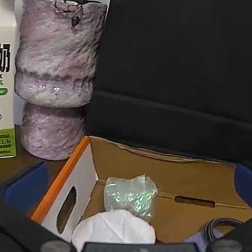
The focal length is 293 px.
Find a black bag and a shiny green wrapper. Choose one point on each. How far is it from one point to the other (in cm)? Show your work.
Black bag: pixel (198, 50), depth ≈ 36.5 cm
Shiny green wrapper: pixel (132, 193), depth ≈ 30.5 cm
Gap across the image ≈ 18.3 cm
Depth gap = 36.5 − 30.5 = 6.0 cm
Distance = √(gap across the image² + depth gap²) = √(18.3² + 6.0²) = 19.3 cm
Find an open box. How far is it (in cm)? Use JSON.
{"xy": [81, 171], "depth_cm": 33.5}
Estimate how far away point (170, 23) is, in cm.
36.2
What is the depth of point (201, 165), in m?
0.375
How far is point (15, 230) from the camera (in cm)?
6.5
